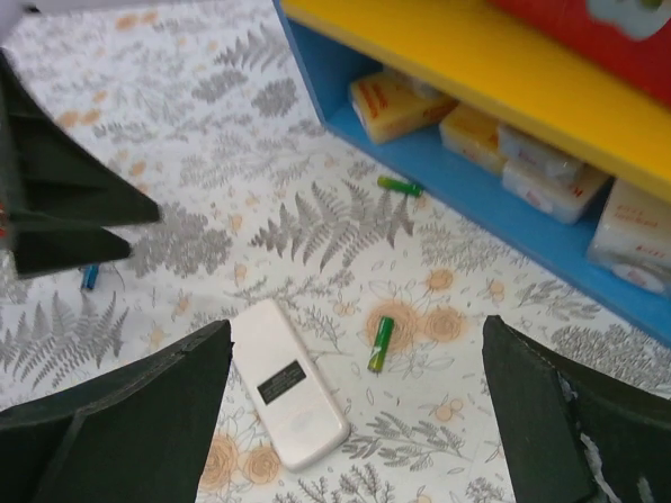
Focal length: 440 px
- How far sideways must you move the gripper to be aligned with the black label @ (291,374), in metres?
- 0.052 m left
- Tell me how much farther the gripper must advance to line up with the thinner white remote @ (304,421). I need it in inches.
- 1.6 in
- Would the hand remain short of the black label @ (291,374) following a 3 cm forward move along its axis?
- yes
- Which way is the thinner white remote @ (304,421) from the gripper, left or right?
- left
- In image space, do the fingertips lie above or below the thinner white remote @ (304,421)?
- above
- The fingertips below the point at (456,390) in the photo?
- no
